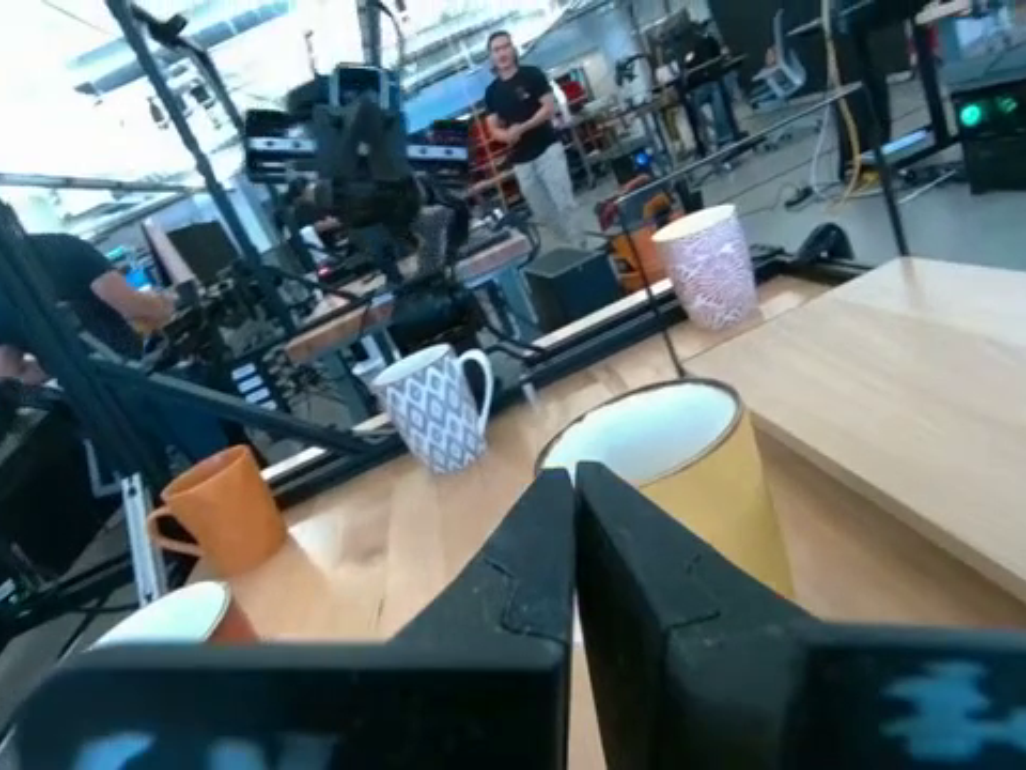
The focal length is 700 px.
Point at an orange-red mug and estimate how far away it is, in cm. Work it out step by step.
Position in the image: (219, 501)
Edges: (159, 545), (270, 494)
Size in pixels = √((270 − 159)² + (545 − 494)²) = 122 px
Physical size ≈ 12.4 cm
Distance from the camera = focal length × physical size / size in pixels = 700 × 12.4 / 122 = 71.1 cm
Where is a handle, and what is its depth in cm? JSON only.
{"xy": [475, 356], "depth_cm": 69.2}
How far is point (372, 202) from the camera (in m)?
0.625
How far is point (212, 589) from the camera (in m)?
0.339
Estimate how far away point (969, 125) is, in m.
3.418
